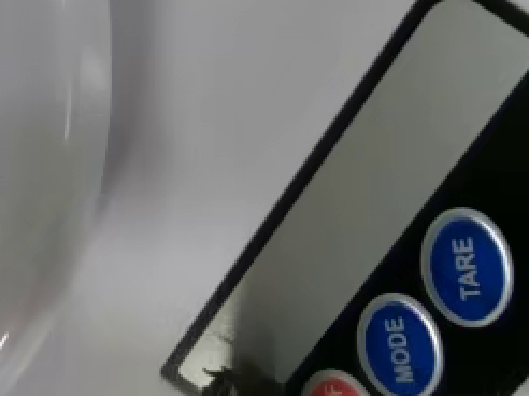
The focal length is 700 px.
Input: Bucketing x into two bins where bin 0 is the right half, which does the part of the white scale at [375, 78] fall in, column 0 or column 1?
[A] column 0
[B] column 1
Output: A
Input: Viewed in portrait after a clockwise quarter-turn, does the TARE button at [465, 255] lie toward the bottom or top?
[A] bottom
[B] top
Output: A
